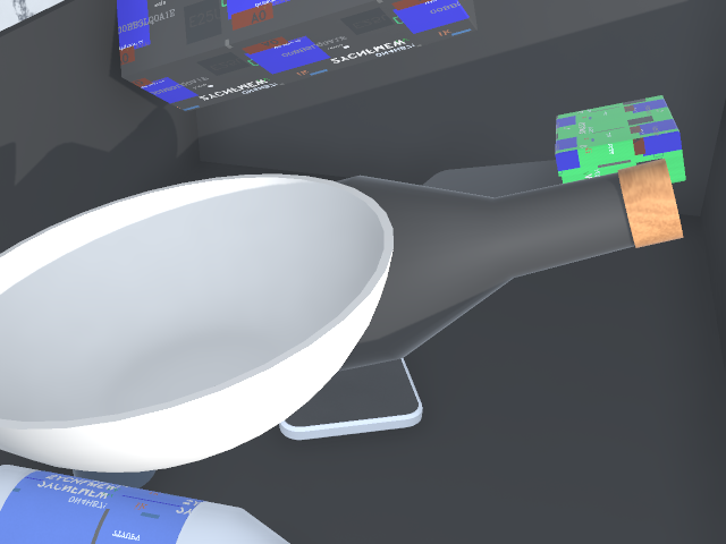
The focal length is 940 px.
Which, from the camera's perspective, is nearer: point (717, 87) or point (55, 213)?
point (55, 213)

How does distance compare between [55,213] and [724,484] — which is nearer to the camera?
[724,484]

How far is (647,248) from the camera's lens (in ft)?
2.098

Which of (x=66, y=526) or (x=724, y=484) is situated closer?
(x=66, y=526)

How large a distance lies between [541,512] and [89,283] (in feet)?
0.732

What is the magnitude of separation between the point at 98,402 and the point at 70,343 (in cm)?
3.1

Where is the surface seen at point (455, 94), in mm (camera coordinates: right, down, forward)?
(67, -129, 681)

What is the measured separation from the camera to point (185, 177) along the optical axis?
0.731m

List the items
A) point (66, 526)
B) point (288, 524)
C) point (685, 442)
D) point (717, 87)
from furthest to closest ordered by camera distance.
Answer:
point (717, 87) > point (685, 442) > point (288, 524) > point (66, 526)

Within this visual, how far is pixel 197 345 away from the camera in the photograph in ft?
1.105

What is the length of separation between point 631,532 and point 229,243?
218 millimetres

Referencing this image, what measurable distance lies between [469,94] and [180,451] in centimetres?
48.1

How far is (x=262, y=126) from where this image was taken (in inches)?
28.75

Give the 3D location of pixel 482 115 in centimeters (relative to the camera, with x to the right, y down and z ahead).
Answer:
(8.7, -11.5, 68.4)

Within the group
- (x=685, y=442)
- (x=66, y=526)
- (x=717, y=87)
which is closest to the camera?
(x=66, y=526)

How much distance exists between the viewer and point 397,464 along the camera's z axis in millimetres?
450

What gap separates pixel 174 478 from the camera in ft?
1.442

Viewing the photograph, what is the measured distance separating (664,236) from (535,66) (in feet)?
1.130

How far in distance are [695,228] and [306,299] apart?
421mm

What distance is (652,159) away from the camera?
514 mm

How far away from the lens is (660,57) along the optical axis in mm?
634

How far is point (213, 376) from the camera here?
0.316m

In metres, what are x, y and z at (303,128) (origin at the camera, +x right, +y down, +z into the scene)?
(-0.046, -0.111, 0.723)
